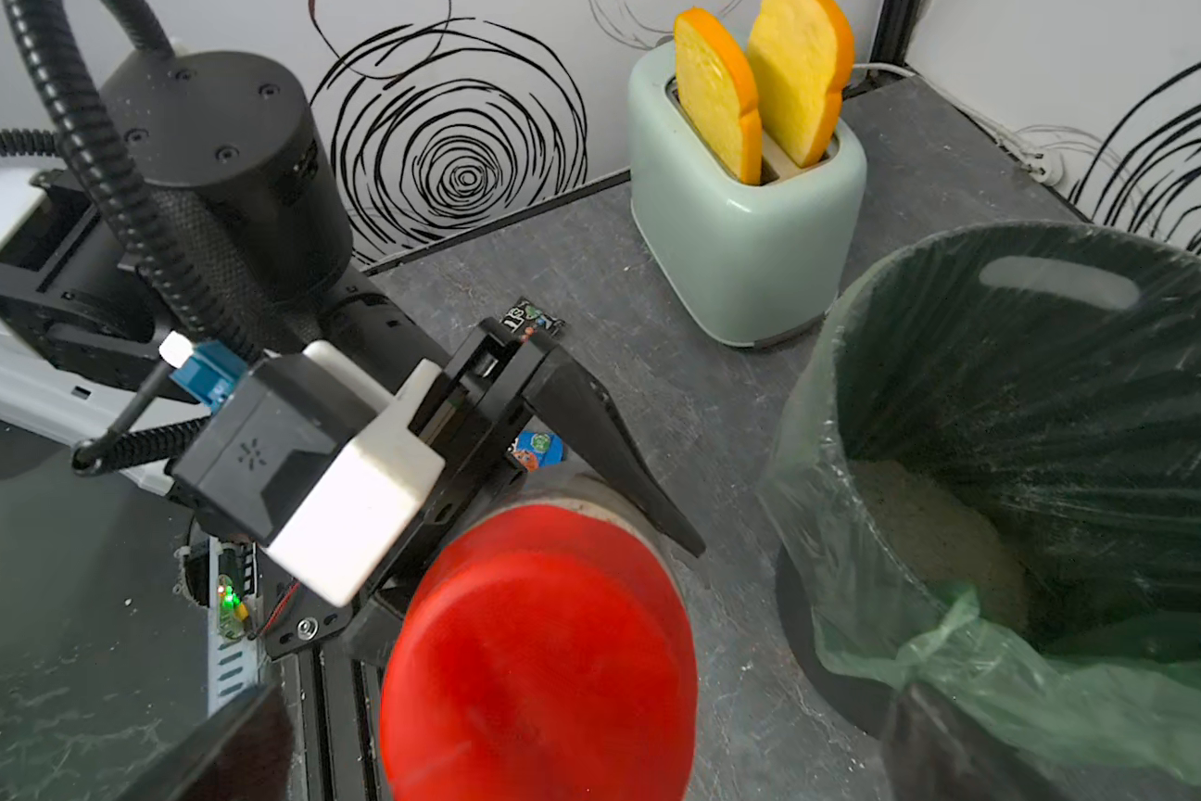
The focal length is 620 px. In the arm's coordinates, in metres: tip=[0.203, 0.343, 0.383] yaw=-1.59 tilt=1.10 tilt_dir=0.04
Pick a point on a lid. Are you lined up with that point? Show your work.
Lid: pixel (541, 712)
Spot straight below the gripper: (596, 724)
Error right in the picture ≈ -0.009 m
Error up in the picture ≈ 0.001 m
Picture right, in the arm's axes = (cos(yaw), sin(yaw)) = (cos(-1.59), sin(-1.59)) = (-0.019, -1.000)
Picture up, in the arm's axes = (-sin(yaw), cos(yaw)) = (1.000, -0.019)
Move = error right × picture right + error up × picture up = -0.009 × (-0.019, -1.000) + 0.001 × (1.000, -0.019) = (0.001, 0.009) m
Target = tip + move = (0.203, 0.343) + (0.001, 0.009) = (0.204, 0.352) m
Distance to move = √(0.001² + 0.009²) = 0.009 m
Lined up (within 0.02 m)? 0.009 < 0.02, so yes
